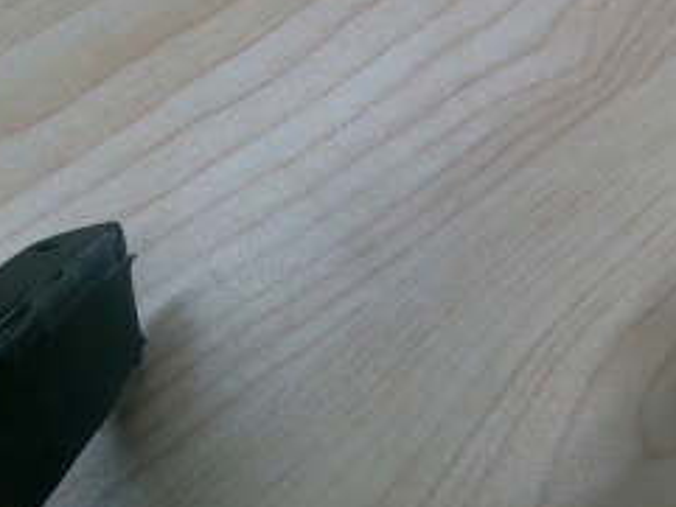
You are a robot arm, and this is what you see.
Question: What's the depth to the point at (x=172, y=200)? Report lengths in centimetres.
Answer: Roughly 11.7 centimeters from the viewpoint.

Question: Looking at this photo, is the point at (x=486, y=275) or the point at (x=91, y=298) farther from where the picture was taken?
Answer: Probably the point at (x=486, y=275).

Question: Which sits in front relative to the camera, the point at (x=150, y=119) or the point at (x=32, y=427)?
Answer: The point at (x=32, y=427), it seems.

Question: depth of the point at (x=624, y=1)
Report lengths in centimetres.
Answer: The point at (x=624, y=1) sits about 13.0 centimeters away.

